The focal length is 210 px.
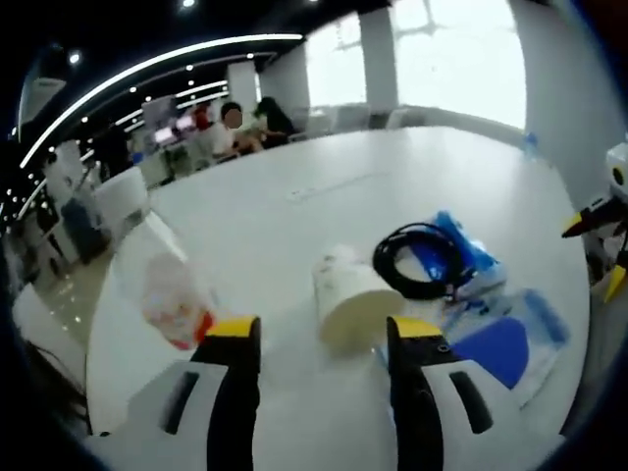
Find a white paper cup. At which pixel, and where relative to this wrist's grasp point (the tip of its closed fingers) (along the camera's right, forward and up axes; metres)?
(345, 294), offset (0.018, 0.010, 0.008)

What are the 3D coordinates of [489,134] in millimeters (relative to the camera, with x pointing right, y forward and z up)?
(1845, 1570, 1065)

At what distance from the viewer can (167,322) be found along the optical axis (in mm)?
85

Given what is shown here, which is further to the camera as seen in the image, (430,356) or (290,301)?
(290,301)

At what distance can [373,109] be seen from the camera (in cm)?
239.4

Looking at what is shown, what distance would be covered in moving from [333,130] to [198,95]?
4.489 metres

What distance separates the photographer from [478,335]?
0.444ft

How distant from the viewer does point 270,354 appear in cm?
16.1

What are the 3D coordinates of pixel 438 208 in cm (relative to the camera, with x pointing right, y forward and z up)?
(21.4, 34.4, 4.2)

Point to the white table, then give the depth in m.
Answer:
(294, 206), 0.392 m

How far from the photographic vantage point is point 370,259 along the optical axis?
0.840ft

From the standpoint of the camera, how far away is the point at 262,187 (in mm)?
495

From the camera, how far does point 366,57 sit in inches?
92.98

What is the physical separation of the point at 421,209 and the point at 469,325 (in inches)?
9.33

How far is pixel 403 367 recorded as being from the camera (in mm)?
65

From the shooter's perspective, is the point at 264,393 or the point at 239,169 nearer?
the point at 264,393

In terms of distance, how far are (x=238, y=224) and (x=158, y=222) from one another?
27.5 cm

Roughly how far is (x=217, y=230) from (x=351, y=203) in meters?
0.255

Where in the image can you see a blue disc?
(498,345)

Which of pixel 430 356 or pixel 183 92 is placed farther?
pixel 183 92

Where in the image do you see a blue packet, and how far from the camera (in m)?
(471, 263), 0.195 m

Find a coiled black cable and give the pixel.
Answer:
[420, 257]
